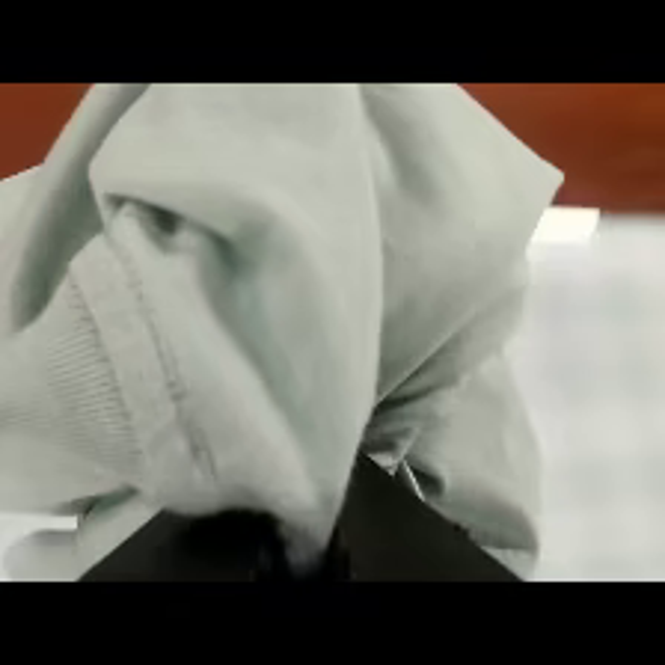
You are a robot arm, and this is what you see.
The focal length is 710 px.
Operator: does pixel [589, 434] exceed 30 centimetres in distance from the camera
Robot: Yes
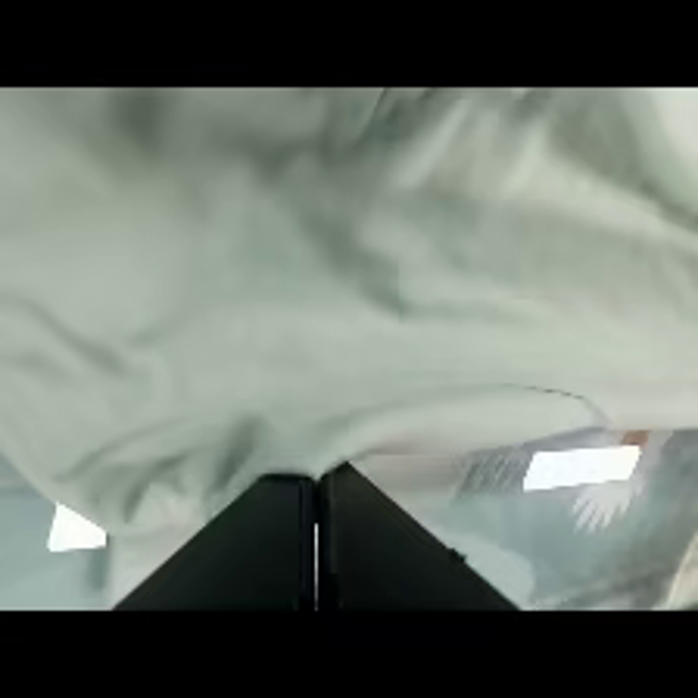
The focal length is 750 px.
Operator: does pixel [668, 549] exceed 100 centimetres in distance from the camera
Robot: No
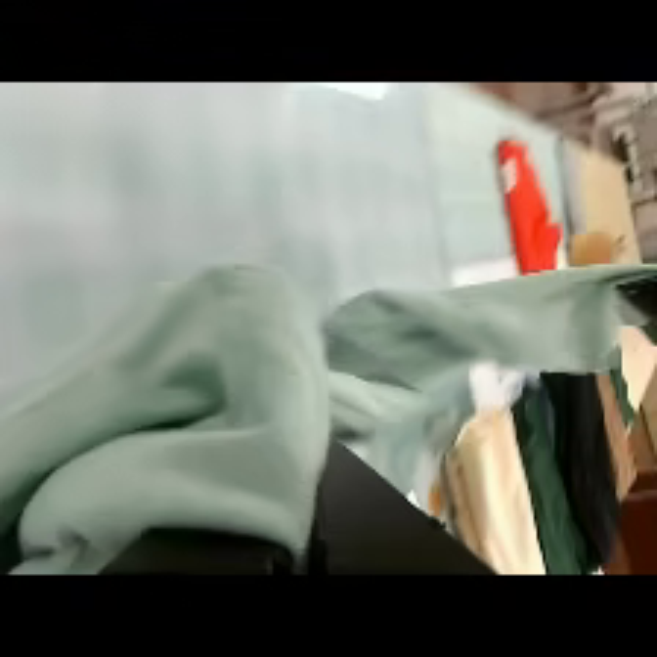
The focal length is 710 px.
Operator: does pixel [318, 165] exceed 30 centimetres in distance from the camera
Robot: Yes
